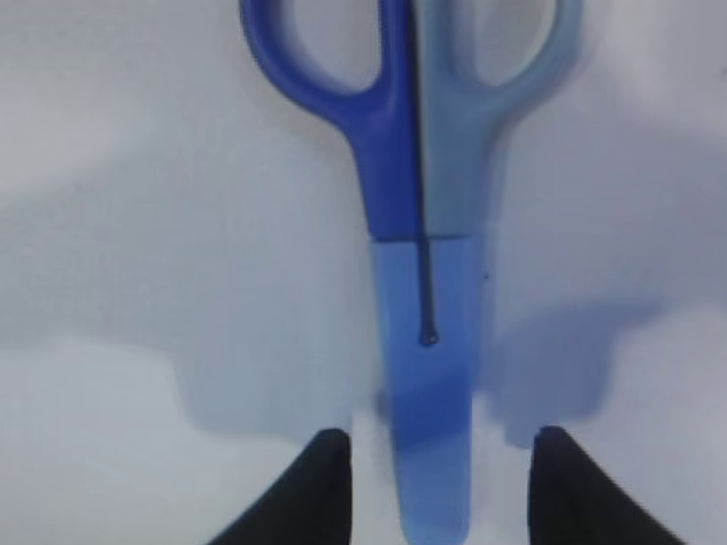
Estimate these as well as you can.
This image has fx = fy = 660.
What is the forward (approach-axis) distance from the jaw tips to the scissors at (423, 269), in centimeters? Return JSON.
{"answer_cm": 0.9}

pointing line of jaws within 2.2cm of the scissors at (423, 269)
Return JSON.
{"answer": false}

